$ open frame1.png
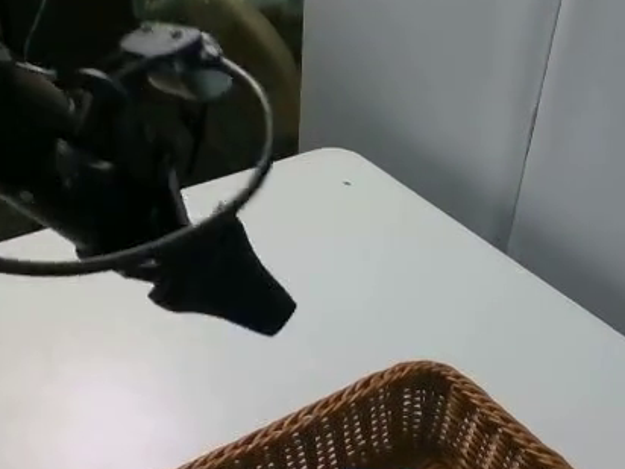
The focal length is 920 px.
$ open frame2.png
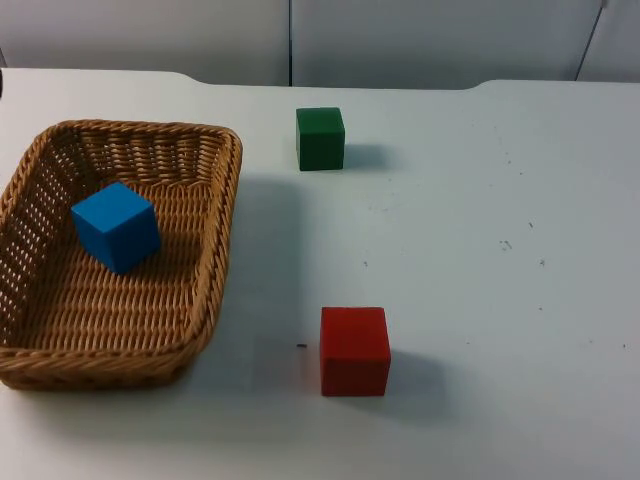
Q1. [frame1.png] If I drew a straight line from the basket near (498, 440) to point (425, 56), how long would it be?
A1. Roughly 52.8 centimeters.

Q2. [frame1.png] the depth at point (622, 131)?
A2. Point (622, 131) sits about 84.9 centimeters away.

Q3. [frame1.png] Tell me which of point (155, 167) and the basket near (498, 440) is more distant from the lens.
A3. Looks like the basket near (498, 440).

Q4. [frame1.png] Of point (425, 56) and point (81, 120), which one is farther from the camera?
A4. I think point (425, 56).

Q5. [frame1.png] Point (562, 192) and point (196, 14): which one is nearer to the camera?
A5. The closer one is point (562, 192).

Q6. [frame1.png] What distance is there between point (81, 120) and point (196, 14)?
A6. They're about 186.3 centimeters apart.

